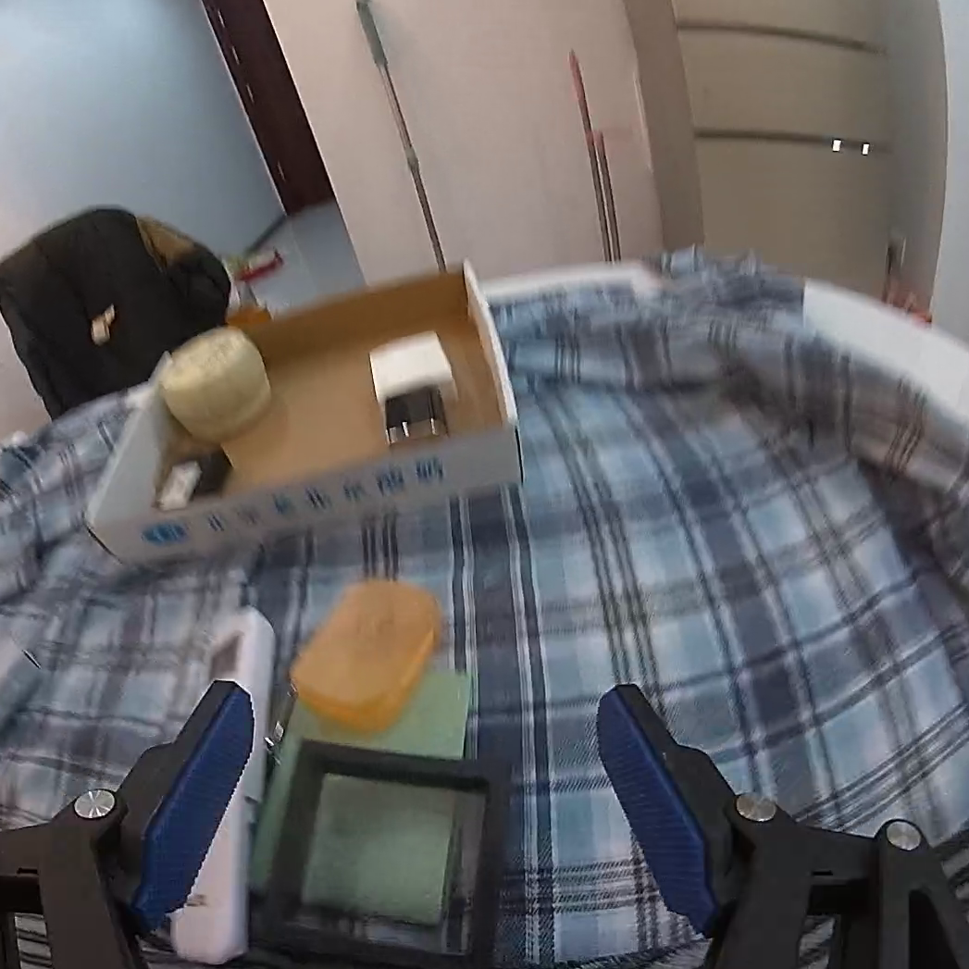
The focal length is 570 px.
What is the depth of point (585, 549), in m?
0.237
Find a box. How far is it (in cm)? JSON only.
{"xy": [291, 488], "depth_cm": 26.4}
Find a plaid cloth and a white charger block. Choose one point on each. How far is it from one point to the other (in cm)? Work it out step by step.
Plaid cloth: pixel (748, 526), depth ≈ 22.0 cm
White charger block: pixel (414, 363), depth ≈ 32.7 cm
Offset in the image plane ≈ 17.7 cm
Depth offset = 32.7 − 22.0 = 10.7 cm
Distance = √(offset in the image plane² + depth offset²) = √(17.7² + 10.7²) = 20.7 cm
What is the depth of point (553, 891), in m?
0.151
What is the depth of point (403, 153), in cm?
133.5
